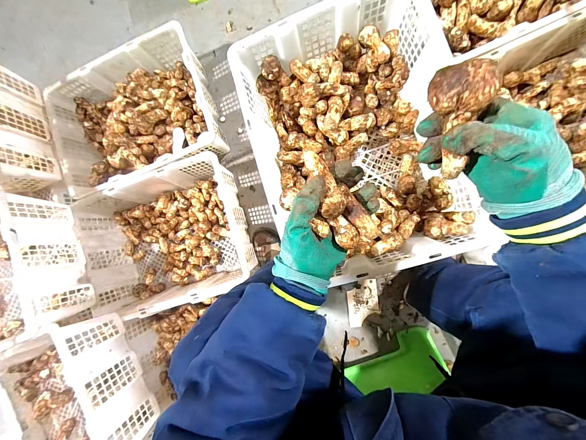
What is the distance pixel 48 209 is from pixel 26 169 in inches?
4.13

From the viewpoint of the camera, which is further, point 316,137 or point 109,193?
point 109,193

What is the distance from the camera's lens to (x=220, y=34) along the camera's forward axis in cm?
79.5

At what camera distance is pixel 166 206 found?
2.569ft

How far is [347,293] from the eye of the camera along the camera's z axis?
28.81 inches

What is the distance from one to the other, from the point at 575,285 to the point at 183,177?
784mm

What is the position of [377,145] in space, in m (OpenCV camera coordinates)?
(0.198, -0.173, 0.575)

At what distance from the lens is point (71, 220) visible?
2.258 ft

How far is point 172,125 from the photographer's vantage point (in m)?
0.70

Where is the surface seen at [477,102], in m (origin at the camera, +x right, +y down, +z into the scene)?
(0.146, -0.092, 0.194)

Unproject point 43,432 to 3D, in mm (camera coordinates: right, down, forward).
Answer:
(-732, 625, 724)

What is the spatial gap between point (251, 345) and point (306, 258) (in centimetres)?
10.4

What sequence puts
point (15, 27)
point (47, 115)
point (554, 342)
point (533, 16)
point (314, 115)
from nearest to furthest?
point (554, 342) → point (314, 115) → point (533, 16) → point (47, 115) → point (15, 27)

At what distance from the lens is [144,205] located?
2.679 ft

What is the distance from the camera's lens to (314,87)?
469mm

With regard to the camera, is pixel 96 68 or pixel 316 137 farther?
pixel 96 68

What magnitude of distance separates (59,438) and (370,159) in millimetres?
1139

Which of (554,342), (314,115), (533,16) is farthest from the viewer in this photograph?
(533,16)

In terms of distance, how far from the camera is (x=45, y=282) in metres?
0.61

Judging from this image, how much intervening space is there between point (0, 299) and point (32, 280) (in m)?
0.34

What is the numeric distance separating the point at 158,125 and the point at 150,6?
459 millimetres

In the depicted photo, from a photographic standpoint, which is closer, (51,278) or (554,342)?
(554,342)

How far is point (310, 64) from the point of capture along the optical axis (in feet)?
1.69
